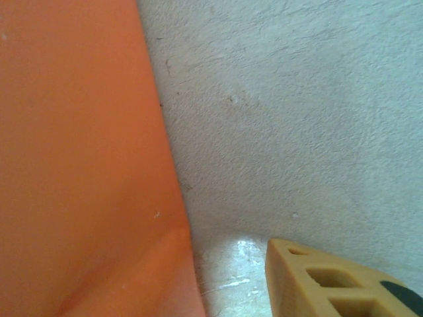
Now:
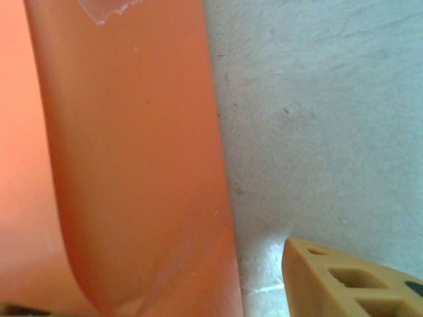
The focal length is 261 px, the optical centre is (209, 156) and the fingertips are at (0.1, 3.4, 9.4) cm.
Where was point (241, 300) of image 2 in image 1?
[198, 299]
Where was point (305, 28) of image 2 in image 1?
[246, 6]
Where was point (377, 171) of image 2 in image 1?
[325, 162]
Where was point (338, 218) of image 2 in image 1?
[288, 213]
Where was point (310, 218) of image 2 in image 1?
[261, 213]
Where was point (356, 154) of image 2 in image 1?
[304, 145]
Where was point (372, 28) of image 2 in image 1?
[315, 5]
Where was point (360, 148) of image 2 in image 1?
[308, 139]
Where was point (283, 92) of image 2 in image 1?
[226, 79]
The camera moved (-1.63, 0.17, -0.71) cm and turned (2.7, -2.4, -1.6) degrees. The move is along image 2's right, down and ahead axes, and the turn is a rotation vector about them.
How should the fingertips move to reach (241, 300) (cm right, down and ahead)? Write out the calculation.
Match in image 1: (198, 299)
Lens distortion: small
Without the rotation = (198, 299) rotated by (-2.7, 2.4, 1.6) degrees = (205, 315)
Shift in x = 205 - 241 = -36 px
Pixels from centre = 205 - 209 = -4 px
Depth = (focal length * move right - pixels from centre * move ahead) / shift = (261 * (-1.63) - (-4) * (-0.71)) / (-36) = (-425.43 - 2.84) / (-36) = -428.27 / (-36) = 11.9 cm
Right of the camera = (x - centre x) * depth / focal length = (241 - 209) * 11.9 / 261 = 1.5 cm
Down from the camera = (y - centre y) * depth / focal length = (300 - 156) * 11.9 / 261 = 6.6 cm
Offset = (right, down, depth) - fingertips = (1.5, 6.6, 11.9) - (0.1, 3.4, 9.4) = (1.4, 3.2, 2.5) cm
Would closing now pinch that exact spot? no
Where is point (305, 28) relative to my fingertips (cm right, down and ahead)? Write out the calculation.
Match in image 1: (246, 6)
Lens distortion: small
Without the rotation = (246, 6) rotated by (-2.7, 2.4, 1.6) degrees = (260, 22)
Shift in x = 260 - 305 = -45 px
Pixels from centre = 260 - 209 = 51 px
Depth = (focal length * move right - pixels from centre * move ahead) / shift = (261 * (-1.63) - 51 * (-0.71)) / (-45) = (-425.43 - (-36.21)) / (-45) = -389.22 / (-45) = 8.6 cm
Right of the camera = (x - centre x) * depth / focal length = (305 - 209) * 8.6 / 261 = 3.2 cm
Down from the camera = (y - centre y) * depth / focal length = (28 - 156) * 8.6 / 261 = -4.2 cm
Offset = (right, down, depth) - fingertips = (3.2, -4.2, 8.6) - (0.1, 3.4, 9.4) = (3.1, -7.6, -0.8) cm
Would closing now pinch that exact spot? no
